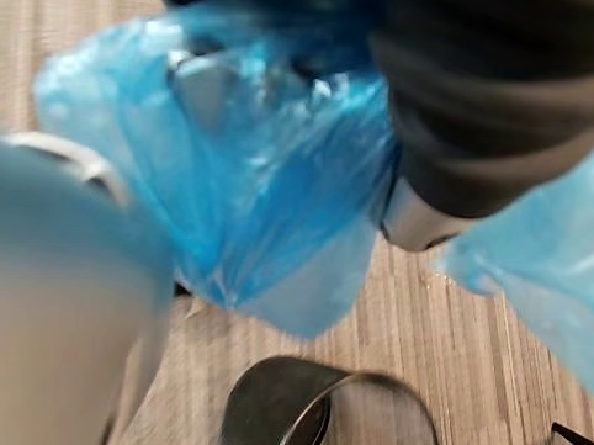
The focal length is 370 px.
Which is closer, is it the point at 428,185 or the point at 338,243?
the point at 428,185

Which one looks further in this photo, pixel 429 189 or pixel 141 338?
pixel 141 338

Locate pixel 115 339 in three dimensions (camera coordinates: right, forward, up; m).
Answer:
(-0.069, 0.153, -0.045)

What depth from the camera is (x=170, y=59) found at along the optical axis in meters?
0.075

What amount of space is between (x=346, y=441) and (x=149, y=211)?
2.114 ft

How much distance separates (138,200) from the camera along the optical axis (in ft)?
0.327

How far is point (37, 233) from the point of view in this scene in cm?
9.7

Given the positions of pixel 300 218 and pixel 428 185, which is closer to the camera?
pixel 428 185

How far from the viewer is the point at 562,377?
0.946m

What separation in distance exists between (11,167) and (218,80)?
0.054 m

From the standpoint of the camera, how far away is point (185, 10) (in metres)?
0.071

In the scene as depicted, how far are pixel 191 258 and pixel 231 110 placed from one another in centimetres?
5.0

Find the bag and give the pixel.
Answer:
(253,176)

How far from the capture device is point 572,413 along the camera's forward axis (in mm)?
943

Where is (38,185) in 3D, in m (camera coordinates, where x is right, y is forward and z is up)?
(-0.060, 0.093, 0.009)

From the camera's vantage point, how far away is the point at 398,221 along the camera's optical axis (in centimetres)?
9.0

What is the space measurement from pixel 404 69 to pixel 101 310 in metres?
0.134

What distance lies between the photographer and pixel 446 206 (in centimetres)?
7.1
